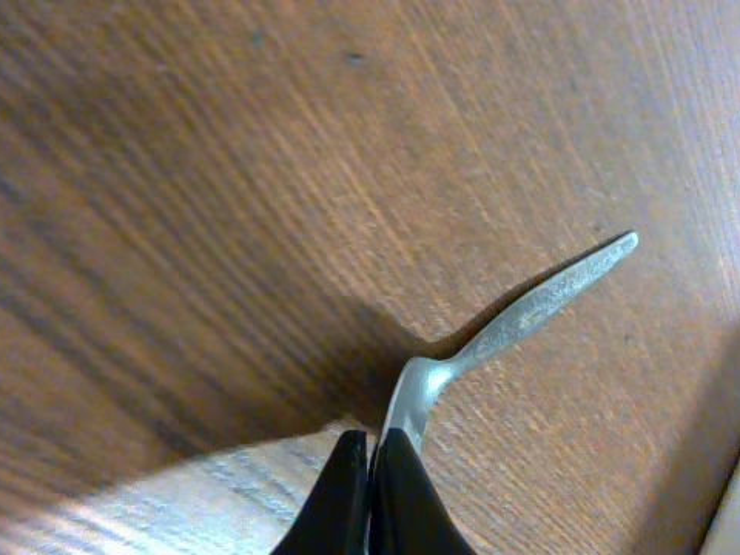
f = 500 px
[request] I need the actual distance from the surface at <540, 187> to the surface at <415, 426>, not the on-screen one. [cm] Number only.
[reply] 7.0
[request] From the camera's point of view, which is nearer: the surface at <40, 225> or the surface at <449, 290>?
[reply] surface at <40, 225>
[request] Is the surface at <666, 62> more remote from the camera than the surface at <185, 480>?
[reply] yep
